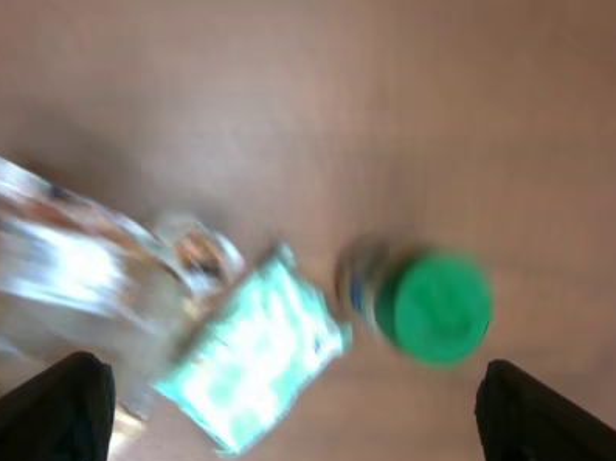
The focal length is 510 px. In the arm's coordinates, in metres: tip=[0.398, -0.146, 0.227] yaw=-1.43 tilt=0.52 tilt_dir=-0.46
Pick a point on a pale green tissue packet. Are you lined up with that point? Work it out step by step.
Pale green tissue packet: at (270, 340)
Spot straight below the gripper: (177, 248)
Error right in the picture ≈ 0.060 m
Error up in the picture ≈ -0.062 m
Picture right, in the arm's axes = (cos(yaw), sin(yaw)) = (cos(-1.43), sin(-1.43)) = (0.140, -0.990)
Picture up, in the arm's axes = (-sin(yaw), cos(yaw)) = (0.990, 0.140)
Move = error right × picture right + error up × picture up = 0.060 × (0.140, -0.990) + (-0.062) × (0.990, 0.140) = (-0.053, -0.068) m
Target = tip + move = (0.398, -0.146) + (-0.053, -0.068) = (0.345, -0.214) m
Distance to move = √((-0.053)² + (-0.068)²) = 0.086 m
Lined up (within 0.02 m)? 0.086 ≥ 0.02, so no
